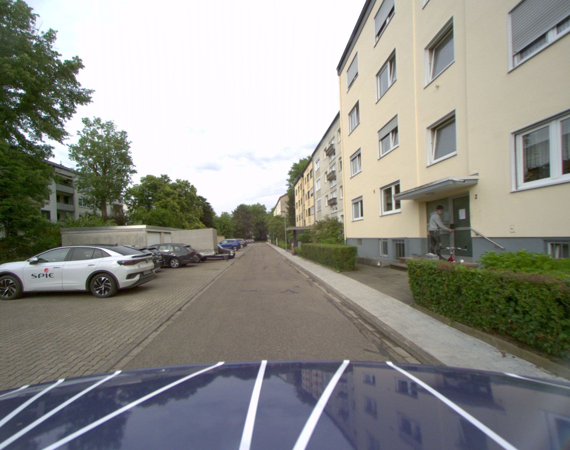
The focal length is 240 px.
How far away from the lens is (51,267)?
21.2ft

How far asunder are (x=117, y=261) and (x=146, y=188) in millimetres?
40330

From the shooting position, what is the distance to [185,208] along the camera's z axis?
4539cm

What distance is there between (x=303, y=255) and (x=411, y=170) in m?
8.81

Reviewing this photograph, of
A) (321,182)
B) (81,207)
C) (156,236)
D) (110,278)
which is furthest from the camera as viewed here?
(81,207)

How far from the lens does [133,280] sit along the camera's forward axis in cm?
684

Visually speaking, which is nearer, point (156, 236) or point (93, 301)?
point (93, 301)

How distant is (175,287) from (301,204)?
40019mm

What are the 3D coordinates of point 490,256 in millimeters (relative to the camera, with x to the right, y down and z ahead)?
(5213, 835, 6660)

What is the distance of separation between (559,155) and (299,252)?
579 inches

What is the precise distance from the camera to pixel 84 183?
32.5 m

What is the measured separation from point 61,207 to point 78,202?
14.2ft

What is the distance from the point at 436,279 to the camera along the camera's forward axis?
4.13m

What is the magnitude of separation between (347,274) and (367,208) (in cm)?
544

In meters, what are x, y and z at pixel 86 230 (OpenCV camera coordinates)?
(-13.48, 0.41, 15.40)

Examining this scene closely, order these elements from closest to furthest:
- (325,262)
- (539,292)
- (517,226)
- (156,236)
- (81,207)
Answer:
(539,292) → (517,226) → (325,262) → (156,236) → (81,207)

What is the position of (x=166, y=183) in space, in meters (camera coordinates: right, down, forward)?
(-21.67, -7.46, 42.92)

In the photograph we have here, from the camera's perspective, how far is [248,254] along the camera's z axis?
2603cm

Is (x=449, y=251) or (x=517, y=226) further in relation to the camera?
(x=449, y=251)

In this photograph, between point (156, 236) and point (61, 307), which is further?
point (156, 236)

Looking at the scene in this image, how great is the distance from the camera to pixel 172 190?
4056 centimetres

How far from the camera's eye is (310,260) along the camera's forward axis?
47.9ft

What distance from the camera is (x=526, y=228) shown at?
5793 millimetres
